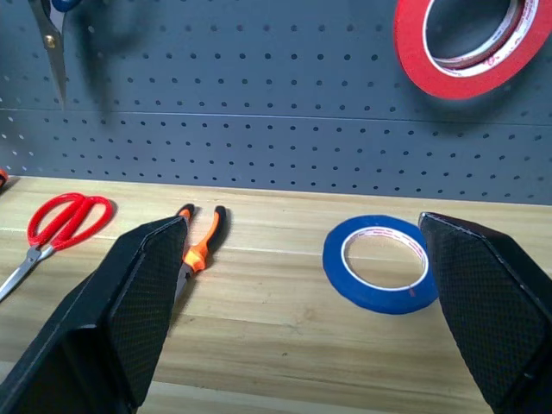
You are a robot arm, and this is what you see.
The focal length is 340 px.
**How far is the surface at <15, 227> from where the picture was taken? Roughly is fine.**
about 0.37 meters

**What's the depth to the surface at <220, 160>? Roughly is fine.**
about 0.40 meters

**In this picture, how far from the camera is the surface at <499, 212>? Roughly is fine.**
about 0.36 meters

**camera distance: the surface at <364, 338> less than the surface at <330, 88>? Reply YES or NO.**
YES

